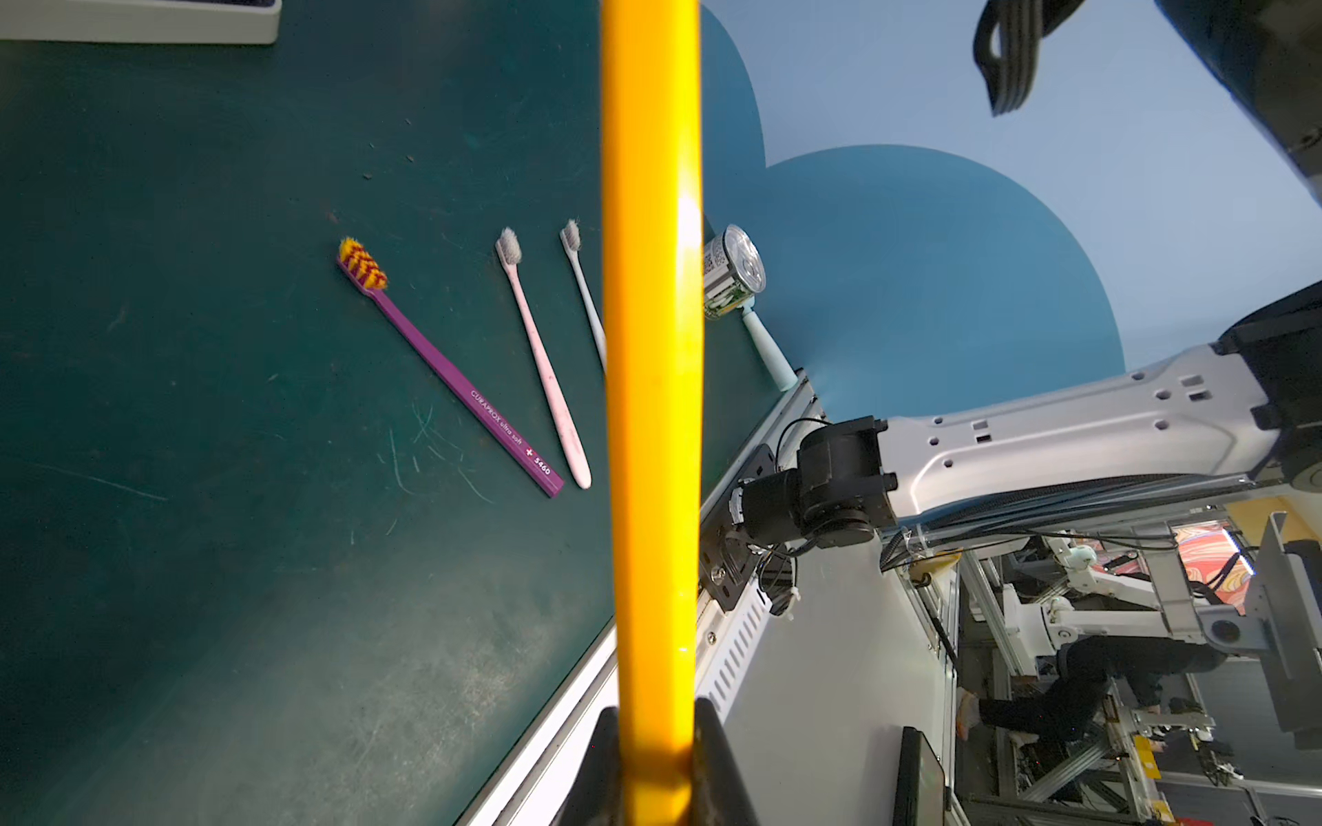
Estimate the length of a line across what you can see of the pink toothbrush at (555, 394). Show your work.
Actual size: about 18.1 cm
Edges: (502, 232), (587, 488)
Size in the image = sqrt((587 - 502)^2 + (488 - 232)^2) = 270 px
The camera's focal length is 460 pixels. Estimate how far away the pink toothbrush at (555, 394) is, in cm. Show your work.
Depth = focal length * actual size / size in the image = 460 * 18.1 / 270 = 30.8 cm
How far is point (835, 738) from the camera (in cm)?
48.6
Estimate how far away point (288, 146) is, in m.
0.251
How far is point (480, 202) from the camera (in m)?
0.337
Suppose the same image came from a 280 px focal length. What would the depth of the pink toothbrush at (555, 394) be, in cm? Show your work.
Depth = focal length * actual size / size in the image = 280 * 18.1 / 270 = 18.8 cm
